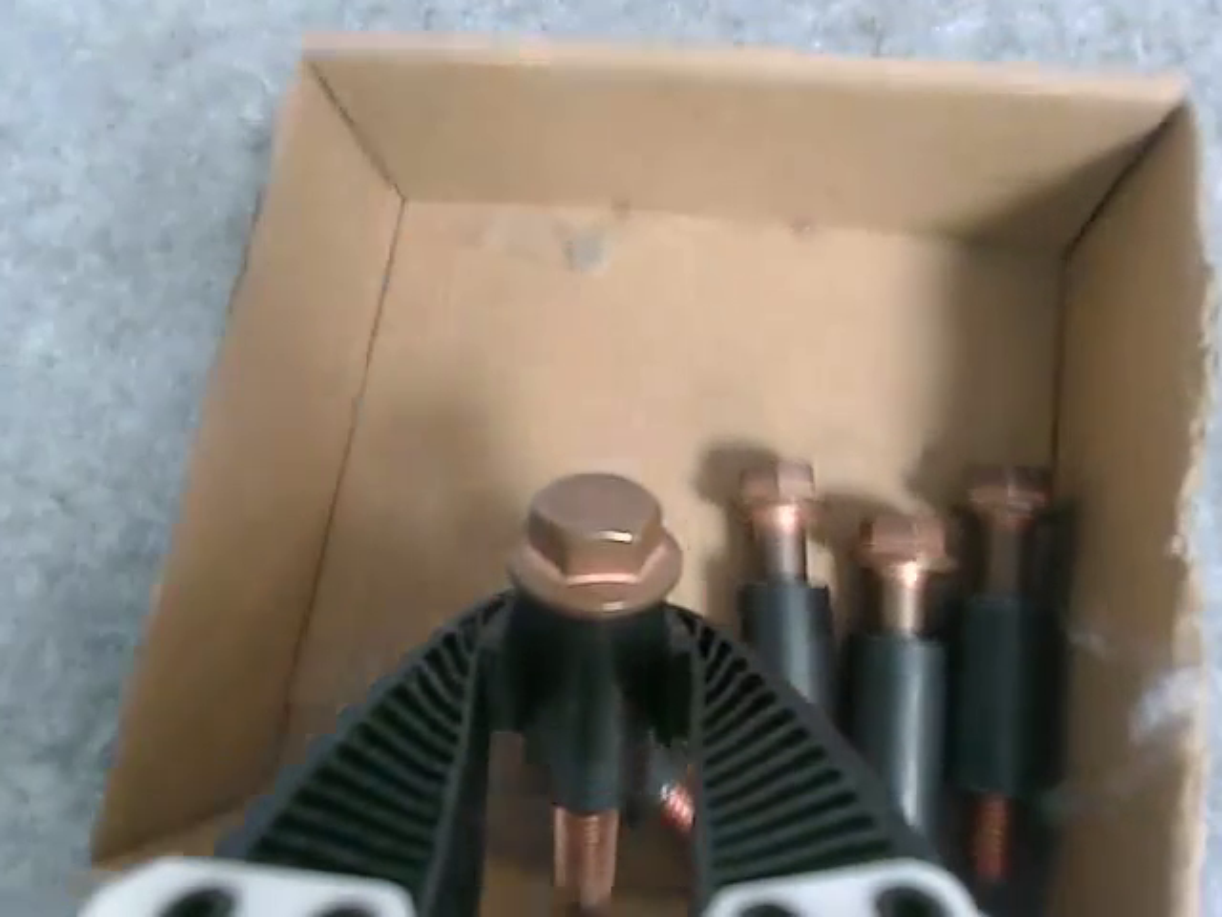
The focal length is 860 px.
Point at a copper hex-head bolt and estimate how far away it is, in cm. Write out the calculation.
Location: (778, 488)
Edges: (778, 461), (778, 579)
Size in the image = 579 − 461 = 118 px
Physical size ≈ 2.4 cm
Distance = focal length × physical size ÷ size in the image = 860 × 2.4 ÷ 118 = 17.5 cm
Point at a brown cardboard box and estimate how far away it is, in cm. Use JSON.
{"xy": [537, 262], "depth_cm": 20.6}
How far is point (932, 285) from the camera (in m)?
0.192
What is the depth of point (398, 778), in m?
0.089
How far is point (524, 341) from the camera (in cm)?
20.2
